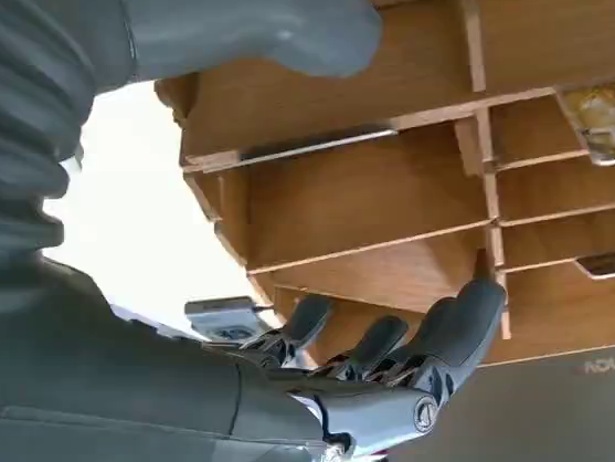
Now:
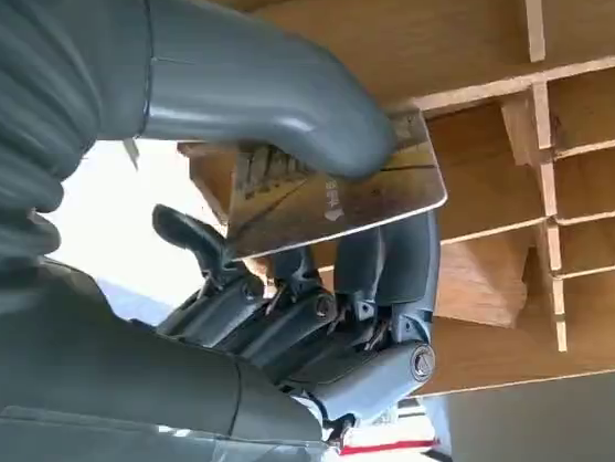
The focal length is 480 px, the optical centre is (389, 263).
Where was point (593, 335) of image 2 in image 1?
[533, 325]
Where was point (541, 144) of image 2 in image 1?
[484, 157]
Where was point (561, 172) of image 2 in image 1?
[503, 183]
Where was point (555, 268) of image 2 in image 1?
[499, 263]
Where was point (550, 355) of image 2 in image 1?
[497, 342]
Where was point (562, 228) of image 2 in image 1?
[503, 229]
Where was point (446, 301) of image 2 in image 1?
[407, 295]
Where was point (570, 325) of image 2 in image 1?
[513, 316]
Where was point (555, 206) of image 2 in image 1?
[498, 209]
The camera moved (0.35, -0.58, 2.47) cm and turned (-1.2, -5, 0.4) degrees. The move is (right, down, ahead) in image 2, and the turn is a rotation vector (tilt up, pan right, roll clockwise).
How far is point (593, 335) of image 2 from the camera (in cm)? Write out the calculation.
Match in image 1: (533, 325)
Lens distortion: small
Corrected for the turn = (533, 325) rotated by (1.2, 5, -0.4) degrees = (580, 315)
Disparity in y = 315 - 335 = -20 px
Pixels from centre = 315 - 263 = 52 px
Depth = (focal length * move down - pixels from centre * move ahead) / disparity = (480 * (-0.58) - 52 * 2.47) / (-20) = (-278.4 - 128.44) / (-20) = -406.84 / (-20) = 20.3 cm
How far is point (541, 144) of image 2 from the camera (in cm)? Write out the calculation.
Match in image 1: (484, 157)
Lens distortion: small
Corrected for the turn = (484, 157) rotated by (1.2, 5, -0.4) degrees = (528, 143)
Disparity in x = 528 - 541 = -13 px
Pixels from centre = 528 - 389 = 139 px
Depth = (focal length * move right - pixels from centre * move ahead) / disparity = (480 * 0.35 - 139 * 2.47) / (-13) = (168 - 343.33) / (-13) = -175.33 / (-13) = 13.5 cm
